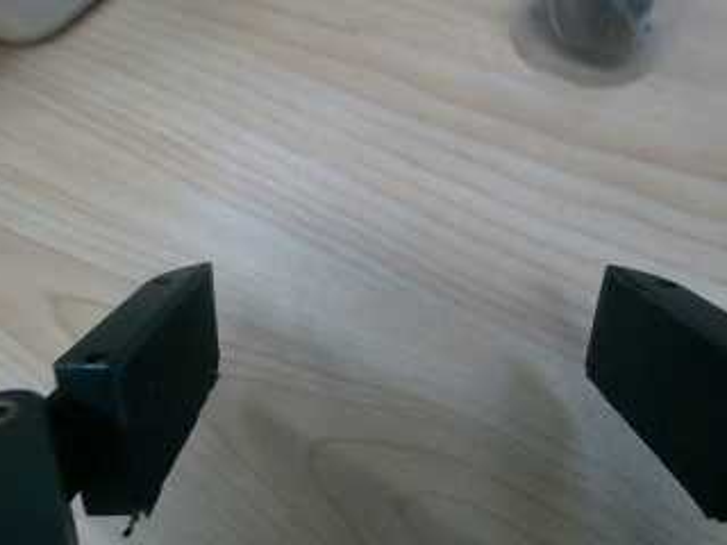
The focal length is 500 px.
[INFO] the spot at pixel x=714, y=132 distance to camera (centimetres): 14.9
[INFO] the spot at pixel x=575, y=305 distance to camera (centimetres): 12.2
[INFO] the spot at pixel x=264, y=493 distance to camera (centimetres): 10.2
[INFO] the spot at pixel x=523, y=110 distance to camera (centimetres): 15.4
